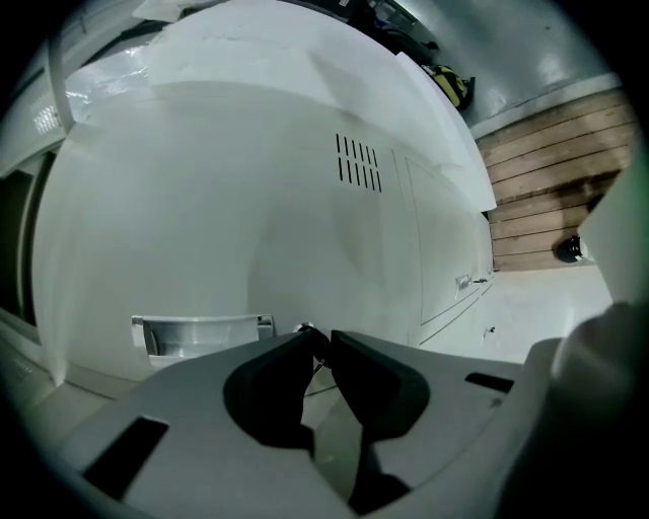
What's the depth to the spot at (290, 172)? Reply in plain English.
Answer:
12.8 cm, roughly.
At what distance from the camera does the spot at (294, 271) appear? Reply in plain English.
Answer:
The spot at (294, 271) sits about 12.6 cm away.
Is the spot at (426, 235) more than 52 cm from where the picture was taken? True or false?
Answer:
false
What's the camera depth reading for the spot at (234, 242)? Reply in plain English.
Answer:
Roughly 10.6 cm from the viewpoint.
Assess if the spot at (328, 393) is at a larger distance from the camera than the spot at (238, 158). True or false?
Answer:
true
